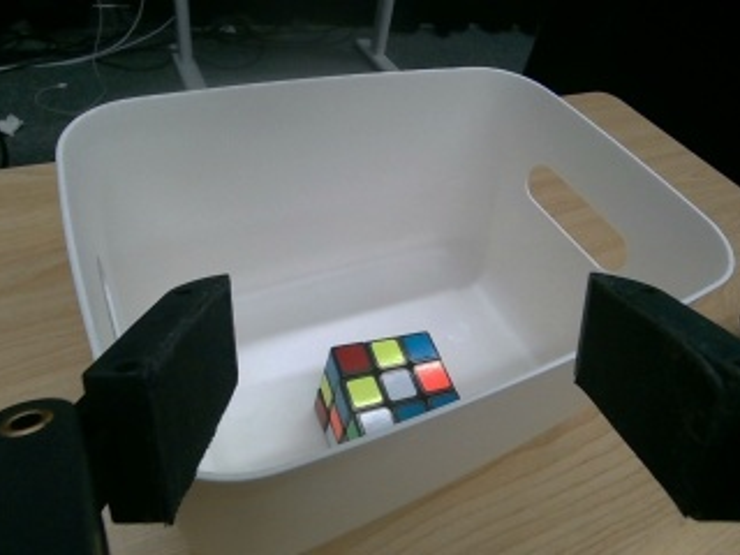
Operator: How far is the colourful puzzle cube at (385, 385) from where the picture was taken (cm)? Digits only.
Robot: 24.2
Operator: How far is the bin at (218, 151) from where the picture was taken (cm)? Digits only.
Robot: 25.3
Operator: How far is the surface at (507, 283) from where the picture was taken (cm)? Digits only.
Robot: 35.7
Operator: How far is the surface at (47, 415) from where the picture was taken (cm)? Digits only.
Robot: 6.2
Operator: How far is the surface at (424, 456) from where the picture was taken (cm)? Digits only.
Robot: 18.3
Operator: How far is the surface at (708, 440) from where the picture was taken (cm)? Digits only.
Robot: 6.9
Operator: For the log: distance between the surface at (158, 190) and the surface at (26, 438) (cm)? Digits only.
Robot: 21.0
